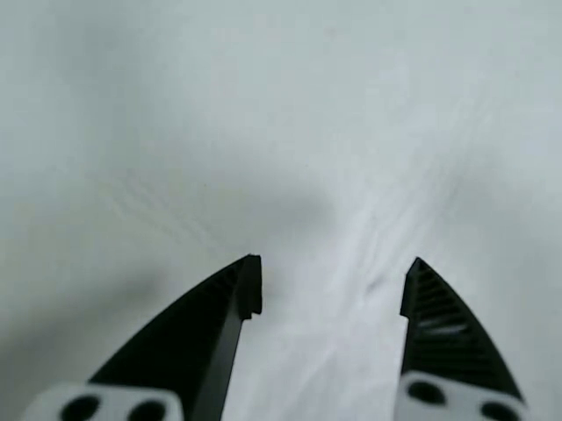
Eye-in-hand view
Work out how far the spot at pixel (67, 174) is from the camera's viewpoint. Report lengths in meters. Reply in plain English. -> The distance between the lens and the spot at pixel (67, 174) is 0.172 m.
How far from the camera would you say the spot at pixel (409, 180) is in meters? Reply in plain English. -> The distance from the camera to the spot at pixel (409, 180) is 0.181 m.
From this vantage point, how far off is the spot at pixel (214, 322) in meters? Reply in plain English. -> The photo places the spot at pixel (214, 322) at a depth of 0.098 m.
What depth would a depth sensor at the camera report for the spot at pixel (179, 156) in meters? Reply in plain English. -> The photo places the spot at pixel (179, 156) at a depth of 0.177 m.
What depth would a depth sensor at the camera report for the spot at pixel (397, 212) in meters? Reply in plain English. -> In this image, the depth of the spot at pixel (397, 212) is roughly 0.177 m.
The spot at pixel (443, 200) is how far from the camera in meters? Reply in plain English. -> The z-distance from the camera to the spot at pixel (443, 200) is 0.180 m.
